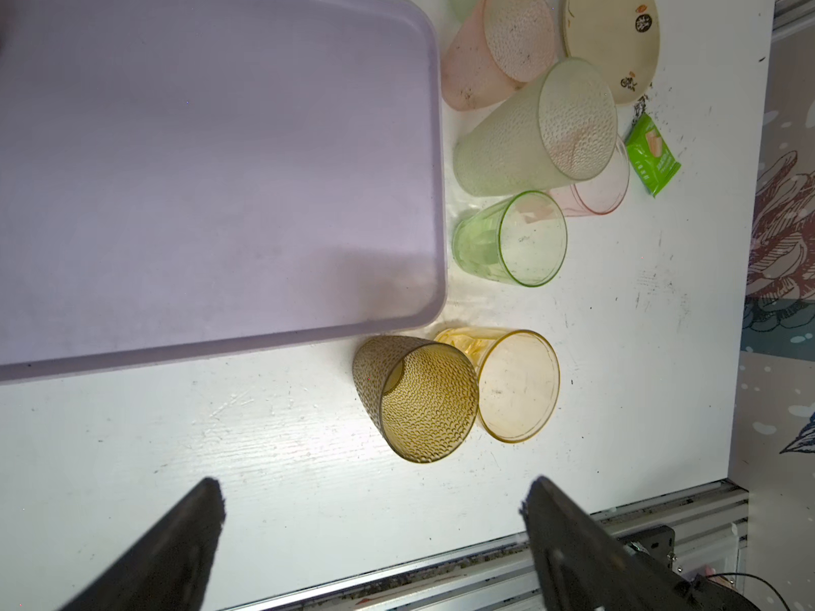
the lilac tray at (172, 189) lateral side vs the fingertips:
left
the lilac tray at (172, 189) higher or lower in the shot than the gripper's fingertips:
higher
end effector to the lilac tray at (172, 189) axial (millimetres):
197
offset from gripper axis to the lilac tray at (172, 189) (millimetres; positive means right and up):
(-143, 41)
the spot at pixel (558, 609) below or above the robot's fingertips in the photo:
below
